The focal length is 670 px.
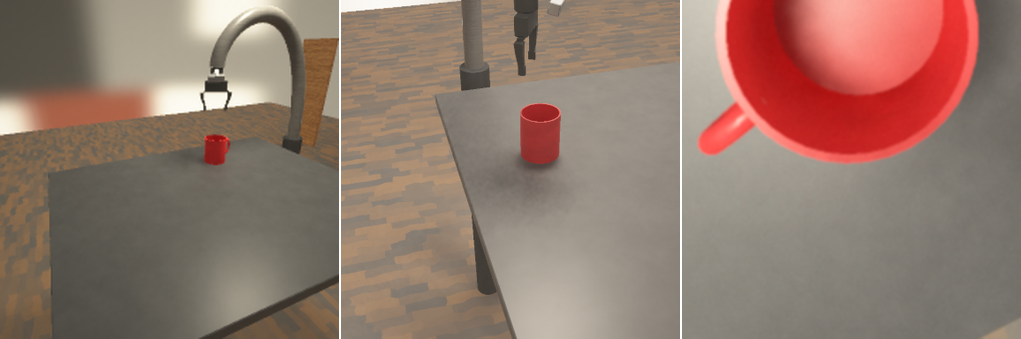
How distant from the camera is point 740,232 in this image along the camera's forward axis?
1.177ft

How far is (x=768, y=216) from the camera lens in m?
0.35

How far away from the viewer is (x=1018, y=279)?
1.180 feet

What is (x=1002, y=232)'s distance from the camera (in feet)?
1.15
